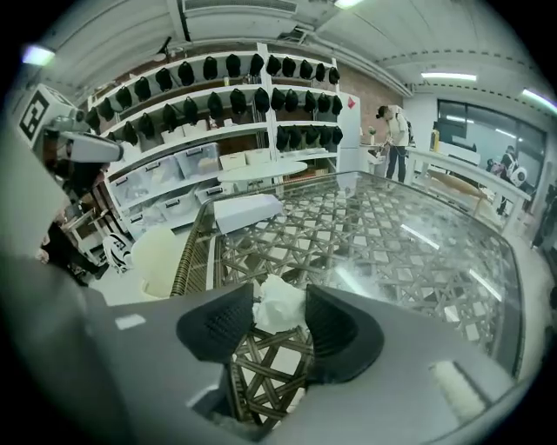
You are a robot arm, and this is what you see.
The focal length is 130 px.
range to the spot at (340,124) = 1476 millimeters
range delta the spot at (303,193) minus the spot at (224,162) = -794 millimeters
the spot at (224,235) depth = 231 millimeters
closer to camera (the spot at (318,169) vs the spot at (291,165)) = the spot at (291,165)
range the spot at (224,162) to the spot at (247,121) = 956 millimeters
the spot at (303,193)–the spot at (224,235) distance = 244 millimeters
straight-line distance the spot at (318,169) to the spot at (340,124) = 731 millimeters
